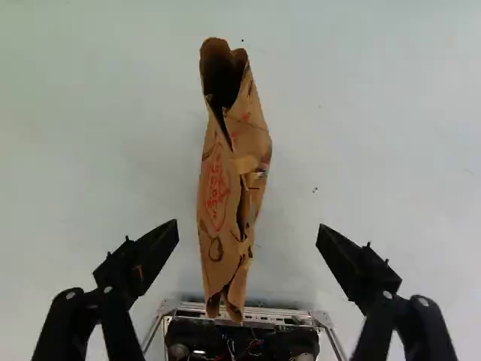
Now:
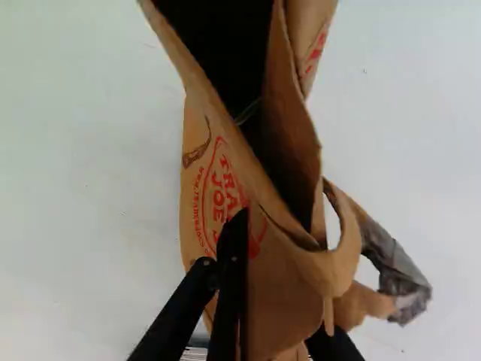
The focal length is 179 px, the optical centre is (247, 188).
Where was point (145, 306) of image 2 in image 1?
[171, 273]
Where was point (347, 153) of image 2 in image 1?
[314, 158]
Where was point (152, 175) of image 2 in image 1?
[184, 172]
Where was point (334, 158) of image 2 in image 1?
[306, 161]
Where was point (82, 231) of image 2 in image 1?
[131, 212]
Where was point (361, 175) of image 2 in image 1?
[325, 173]
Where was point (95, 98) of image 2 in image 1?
[151, 122]
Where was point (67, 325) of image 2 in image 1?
hidden
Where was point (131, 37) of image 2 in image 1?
[176, 86]
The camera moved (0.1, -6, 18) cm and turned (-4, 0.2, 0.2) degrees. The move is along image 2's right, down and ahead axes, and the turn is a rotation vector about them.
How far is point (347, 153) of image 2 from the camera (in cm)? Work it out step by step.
Same point in image 1: (314, 158)
Lens distortion: small
With the camera's turn undone = (314, 158) rotated by (4, -0.2, -0.2) degrees = (314, 145)
Disparity in x = 314 - 347 = -33 px
Pixels from centre = 314 - 247 = 67 px
Depth = (focal length × move right - pixels from centre × move ahead) / disparity = (179 × 0.1 - 67 × 18) / (-33) = (17.9 - 1206) / (-33) = -1188.1 / (-33) = 36.0 cm
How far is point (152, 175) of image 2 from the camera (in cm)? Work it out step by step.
Same point in image 1: (184, 172)
Lens distortion: small
With the camera's turn undone = (184, 172) rotated by (4, -0.2, -0.2) degrees = (183, 160)
Disparity in x = 183 - 152 = 31 px
Pixels from centre = 183 - 247 = -64 px
Depth = (focal length × move right - pixels from centre × move ahead) / disparity = (179 × 0.1 - (-64) × 18) / 31 = (17.9 - (-1152)) / 31 = 1169.9 / 31 = 37.7 cm
